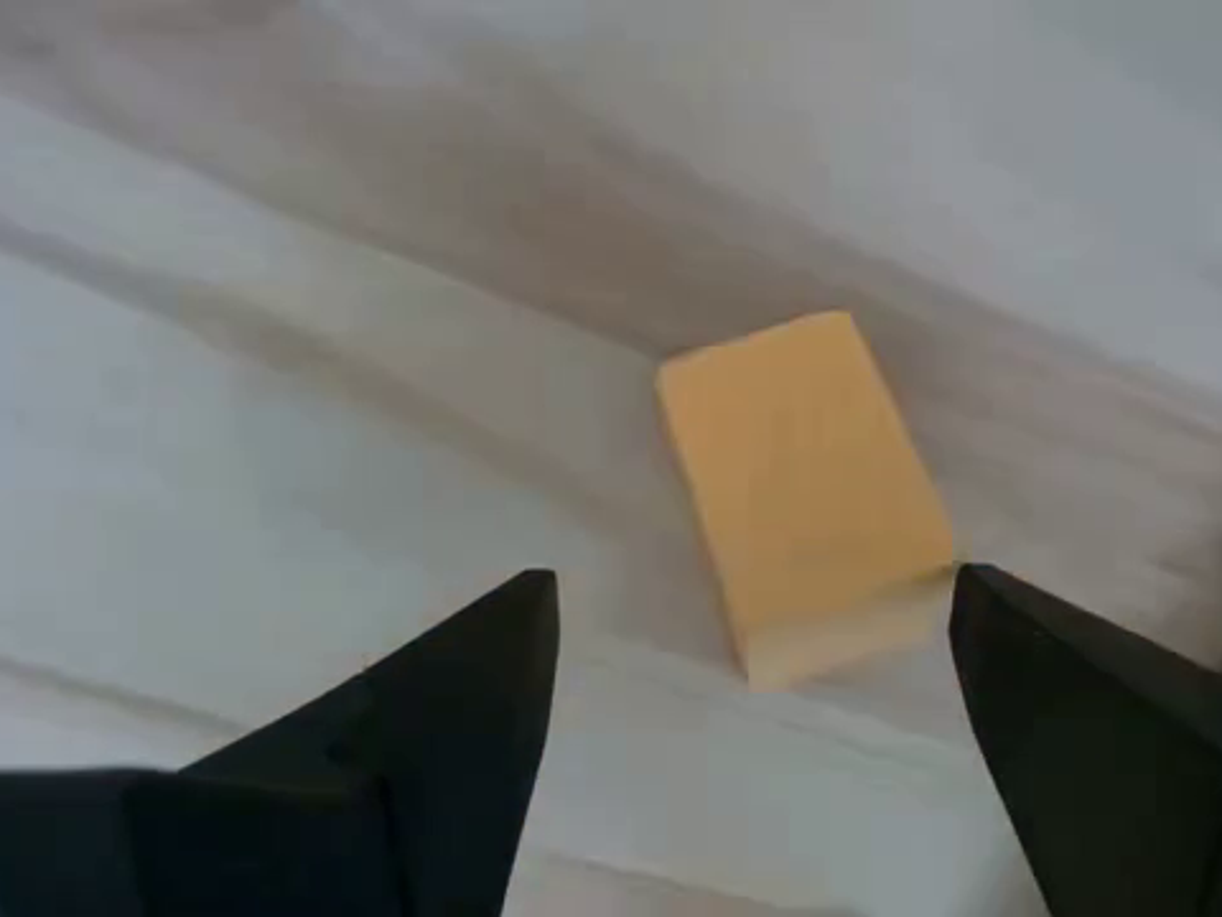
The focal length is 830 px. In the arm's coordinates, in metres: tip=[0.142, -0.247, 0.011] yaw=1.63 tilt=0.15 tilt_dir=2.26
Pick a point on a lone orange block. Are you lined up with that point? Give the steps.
Lone orange block: at (808, 485)
Going straight down, the gripper lands at: (753, 590)
Gap right in the image ~ 0.009 m
Gap up in the image ~ 0.014 m
Image right, in the arm's axes = (cos(yaw), sin(yaw)) = (cos(1.63), sin(1.63)) = (-0.059, 0.998)
Image up, in the arm's axes = (-sin(yaw), cos(yaw)) = (-0.998, -0.059)
Move = gap right * image right + gap up * image up = 0.009 * (-0.059, 0.998) + 0.014 * (-0.998, -0.059) = (-0.015, 0.008) m
Goal = tip + move = (0.142, -0.247) + (-0.015, 0.008) = (0.127, -0.239) m
Distance to move = sqrt((-0.015)**2 + 0.008**2) = 0.017 m
Lined up (within 0.02 m)? 0.017 < 0.02, so yes
